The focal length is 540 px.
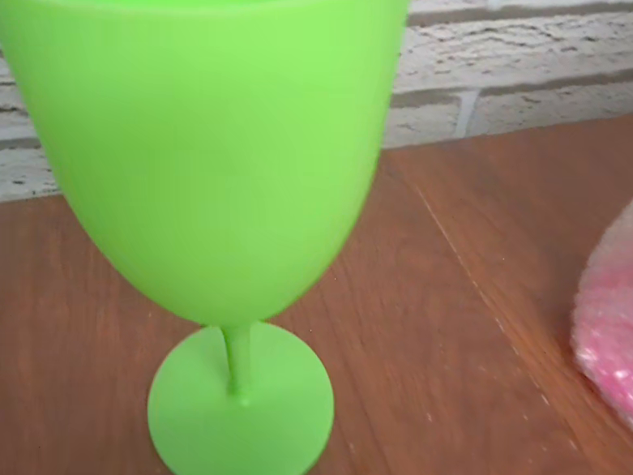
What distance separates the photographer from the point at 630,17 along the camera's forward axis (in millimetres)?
377

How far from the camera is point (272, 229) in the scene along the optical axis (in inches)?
4.45

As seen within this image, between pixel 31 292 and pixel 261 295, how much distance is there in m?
0.17

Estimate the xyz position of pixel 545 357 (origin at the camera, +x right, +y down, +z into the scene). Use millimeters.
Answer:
(103, 51, 249)

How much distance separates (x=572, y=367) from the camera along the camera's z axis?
246 mm

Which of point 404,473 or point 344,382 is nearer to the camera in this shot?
point 404,473

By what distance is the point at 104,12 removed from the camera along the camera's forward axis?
0.08 meters

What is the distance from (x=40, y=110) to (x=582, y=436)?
22.4cm

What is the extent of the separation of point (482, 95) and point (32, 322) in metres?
0.30

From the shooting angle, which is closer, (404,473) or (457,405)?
(404,473)

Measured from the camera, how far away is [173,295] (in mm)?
130

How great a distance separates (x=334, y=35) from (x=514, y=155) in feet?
0.95

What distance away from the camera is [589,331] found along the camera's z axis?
24.1 centimetres

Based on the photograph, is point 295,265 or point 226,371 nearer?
point 295,265

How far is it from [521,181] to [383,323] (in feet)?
0.46

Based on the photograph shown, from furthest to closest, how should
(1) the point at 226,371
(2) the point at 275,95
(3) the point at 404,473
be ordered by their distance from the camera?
(1) the point at 226,371
(3) the point at 404,473
(2) the point at 275,95

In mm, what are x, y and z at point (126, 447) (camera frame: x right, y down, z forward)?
(-73, 76, 204)

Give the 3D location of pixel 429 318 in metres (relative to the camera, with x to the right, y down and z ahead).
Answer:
(0.053, 0.036, 0.259)

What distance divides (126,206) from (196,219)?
14mm

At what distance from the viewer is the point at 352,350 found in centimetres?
24.3

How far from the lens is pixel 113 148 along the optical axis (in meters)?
0.10

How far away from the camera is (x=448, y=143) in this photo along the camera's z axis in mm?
359

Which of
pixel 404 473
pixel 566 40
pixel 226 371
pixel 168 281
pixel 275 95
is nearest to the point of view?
pixel 275 95
